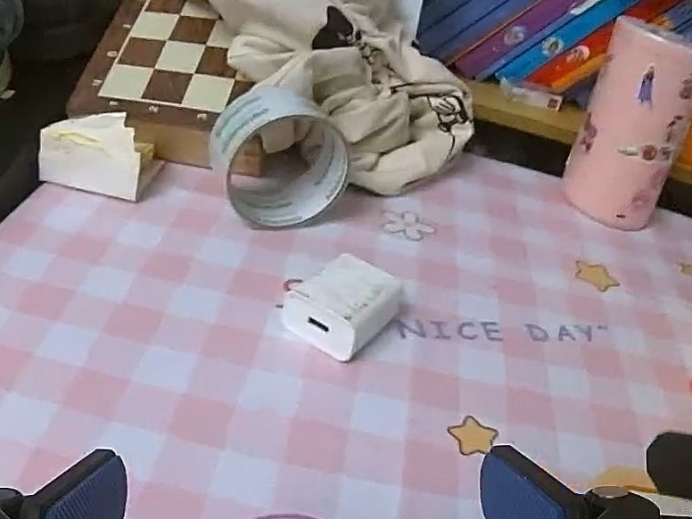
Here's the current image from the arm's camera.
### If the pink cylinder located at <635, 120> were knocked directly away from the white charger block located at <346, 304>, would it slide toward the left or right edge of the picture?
Right

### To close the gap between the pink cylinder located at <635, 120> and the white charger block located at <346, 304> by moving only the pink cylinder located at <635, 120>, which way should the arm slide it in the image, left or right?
Left

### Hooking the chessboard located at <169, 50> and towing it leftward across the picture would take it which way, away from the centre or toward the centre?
Away from the centre

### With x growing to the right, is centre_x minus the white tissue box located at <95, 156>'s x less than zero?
No

